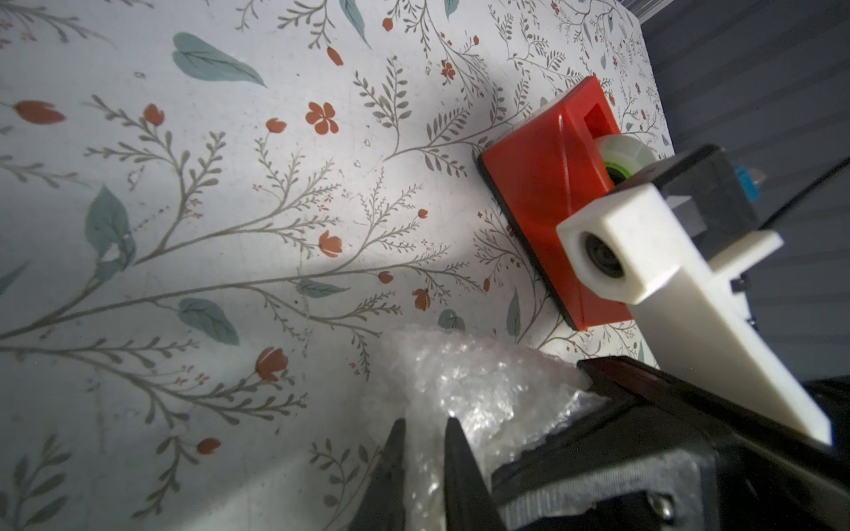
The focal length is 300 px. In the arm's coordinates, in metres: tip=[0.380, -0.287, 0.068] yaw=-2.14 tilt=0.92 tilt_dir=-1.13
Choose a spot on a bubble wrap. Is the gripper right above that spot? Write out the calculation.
Bubble wrap: at (479, 381)
Going straight down, the gripper lands at: (424, 433)
Error right in the image ≈ 0.019 m
Error up in the image ≈ 0.013 m
Image right, in the arm's axes = (cos(yaw), sin(yaw)) = (cos(-2.14), sin(-2.14)) = (-0.539, -0.842)
Image up, in the arm's axes = (-sin(yaw), cos(yaw)) = (0.842, -0.539)
Move = error right * image right + error up * image up = 0.019 * (-0.539, -0.842) + 0.013 * (0.842, -0.539) = (0.001, -0.023) m
Target = tip + move = (0.380, -0.287) + (0.001, -0.023) = (0.381, -0.310) m
Distance to move = sqrt(0.001^2 + (-0.023)^2) = 0.023 m
Lined up (within 0.02 m)? 0.023 >= 0.02, so no
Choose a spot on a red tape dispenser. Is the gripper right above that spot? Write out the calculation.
Red tape dispenser: at (547, 206)
Going straight down, the gripper lands at: (424, 433)
Error right in the image ≈ 0.105 m
Error up in the image ≈ 0.106 m
Image right, in the arm's axes = (cos(yaw), sin(yaw)) = (cos(-2.14), sin(-2.14)) = (-0.539, -0.842)
Image up, in the arm's axes = (-sin(yaw), cos(yaw)) = (0.842, -0.539)
Move = error right * image right + error up * image up = 0.105 * (-0.539, -0.842) + 0.106 * (0.842, -0.539) = (0.033, -0.146) m
Target = tip + move = (0.380, -0.287) + (0.033, -0.146) = (0.413, -0.433) m
Distance to move = sqrt(0.033^2 + (-0.146)^2) = 0.150 m
Lined up (within 0.02 m)? 0.150 >= 0.02, so no
